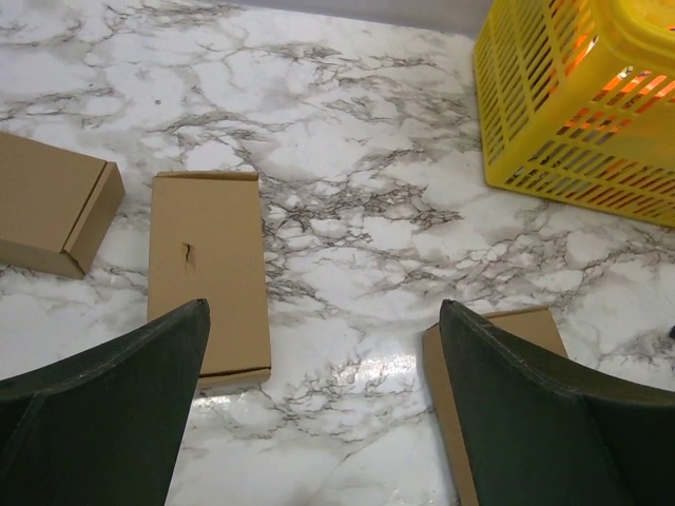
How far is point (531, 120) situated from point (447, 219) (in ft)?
0.44

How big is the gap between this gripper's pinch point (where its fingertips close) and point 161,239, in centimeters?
23.7

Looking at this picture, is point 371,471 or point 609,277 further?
point 609,277

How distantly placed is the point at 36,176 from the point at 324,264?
259 mm

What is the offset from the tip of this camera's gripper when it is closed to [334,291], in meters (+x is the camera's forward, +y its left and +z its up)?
(0.263, -0.001, -0.014)

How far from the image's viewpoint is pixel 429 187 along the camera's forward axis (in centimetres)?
49.6

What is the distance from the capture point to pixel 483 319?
12.2 centimetres

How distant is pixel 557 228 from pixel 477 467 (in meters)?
0.48

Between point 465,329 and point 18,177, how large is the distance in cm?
37.3

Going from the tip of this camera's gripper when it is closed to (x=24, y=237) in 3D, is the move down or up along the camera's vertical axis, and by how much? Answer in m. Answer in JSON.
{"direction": "up", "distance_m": 0.034}

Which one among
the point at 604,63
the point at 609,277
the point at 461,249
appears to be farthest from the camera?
the point at 609,277

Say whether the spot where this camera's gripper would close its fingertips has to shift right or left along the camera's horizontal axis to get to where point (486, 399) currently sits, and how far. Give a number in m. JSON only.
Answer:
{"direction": "right", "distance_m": 0.044}

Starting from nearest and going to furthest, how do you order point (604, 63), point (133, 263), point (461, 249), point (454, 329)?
point (454, 329)
point (604, 63)
point (133, 263)
point (461, 249)

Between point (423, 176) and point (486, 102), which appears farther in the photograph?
point (486, 102)

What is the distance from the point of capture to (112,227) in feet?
1.26

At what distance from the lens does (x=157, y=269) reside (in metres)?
0.33

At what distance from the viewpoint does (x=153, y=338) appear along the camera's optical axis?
0.11 m

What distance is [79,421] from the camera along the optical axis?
77mm

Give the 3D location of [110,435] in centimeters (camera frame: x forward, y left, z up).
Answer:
(8.7, 4.9, -3.8)

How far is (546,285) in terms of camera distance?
480mm

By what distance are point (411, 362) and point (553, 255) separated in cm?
23.8

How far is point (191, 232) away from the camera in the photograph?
1.133 ft

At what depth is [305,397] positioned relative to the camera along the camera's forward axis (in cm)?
36.5

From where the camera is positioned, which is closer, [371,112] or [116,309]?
[116,309]

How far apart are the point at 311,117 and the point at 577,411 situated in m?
0.48

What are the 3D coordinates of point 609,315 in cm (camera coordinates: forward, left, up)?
(48.4, -31.8, -6.8)

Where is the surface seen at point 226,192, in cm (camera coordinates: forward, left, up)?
(36.9, 10.2, 5.9)
